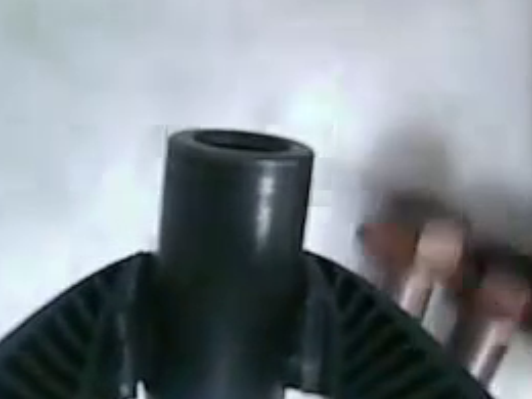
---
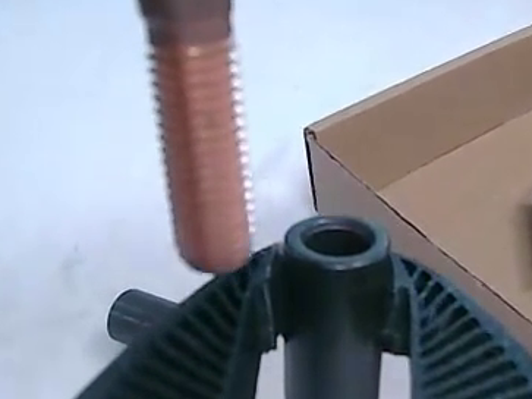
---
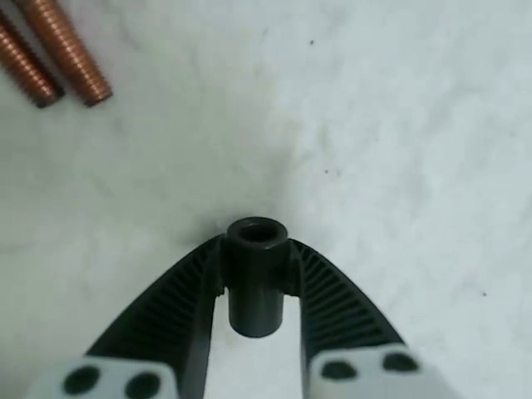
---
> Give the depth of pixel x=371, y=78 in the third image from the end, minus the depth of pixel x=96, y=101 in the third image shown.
43 millimetres
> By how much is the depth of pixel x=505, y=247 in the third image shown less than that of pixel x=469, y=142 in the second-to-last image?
144 millimetres
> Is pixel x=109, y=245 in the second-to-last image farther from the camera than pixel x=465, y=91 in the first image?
Yes
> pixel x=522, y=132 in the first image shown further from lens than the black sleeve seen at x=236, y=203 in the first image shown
Yes
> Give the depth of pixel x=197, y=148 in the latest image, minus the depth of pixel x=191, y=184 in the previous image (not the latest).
49 millimetres
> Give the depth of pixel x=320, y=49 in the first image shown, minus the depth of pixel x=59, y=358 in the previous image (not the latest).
-88 millimetres
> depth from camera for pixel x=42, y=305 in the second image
~260 millimetres
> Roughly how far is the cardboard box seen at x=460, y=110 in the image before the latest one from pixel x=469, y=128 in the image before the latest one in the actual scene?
~13 millimetres
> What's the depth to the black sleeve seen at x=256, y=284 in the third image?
~119 millimetres
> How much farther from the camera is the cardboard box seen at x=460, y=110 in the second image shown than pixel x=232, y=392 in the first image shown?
150 millimetres
